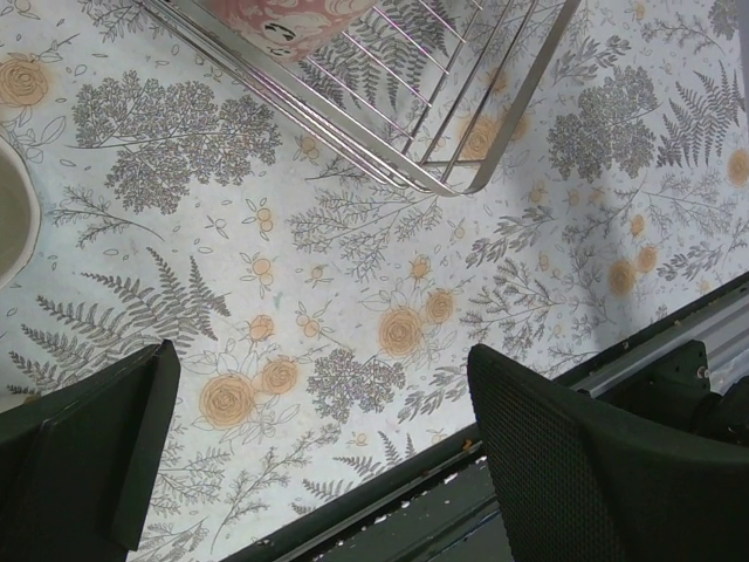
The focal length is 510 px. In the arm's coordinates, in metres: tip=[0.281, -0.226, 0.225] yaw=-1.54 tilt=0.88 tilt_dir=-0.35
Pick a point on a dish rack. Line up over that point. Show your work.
Dish rack: at (387, 94)
Going straight down, the gripper lands at: (197, 291)
Error right in the picture ≈ 0.146 m
Error up in the picture ≈ 0.148 m
Picture right, in the arm's axes = (cos(yaw), sin(yaw)) = (cos(-1.54), sin(-1.54)) = (0.031, -1.000)
Picture up, in the arm's axes = (-sin(yaw), cos(yaw)) = (1.000, 0.031)
Move = error right · picture right + error up · picture up = 0.146 · (0.031, -1.000) + 0.148 · (1.000, 0.031) = (0.153, -0.141) m
New position = tip + move = (0.281, -0.226) + (0.153, -0.141) = (0.434, -0.367) m
Distance to move = √(0.153² + (-0.141)²) = 0.208 m
Lined up already (within 0.02 m)? 0.208 ≥ 0.02, so no
